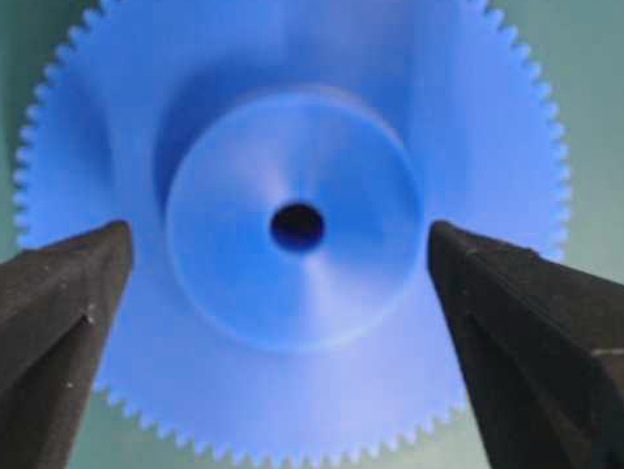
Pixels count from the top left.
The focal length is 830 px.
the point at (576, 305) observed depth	4.4 inches
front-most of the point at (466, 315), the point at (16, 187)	the point at (466, 315)
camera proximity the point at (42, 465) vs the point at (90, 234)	the point at (42, 465)
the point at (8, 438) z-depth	5.1 inches
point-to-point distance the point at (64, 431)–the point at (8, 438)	0.3 inches
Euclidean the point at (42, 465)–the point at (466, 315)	2.9 inches
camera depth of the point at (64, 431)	5.2 inches
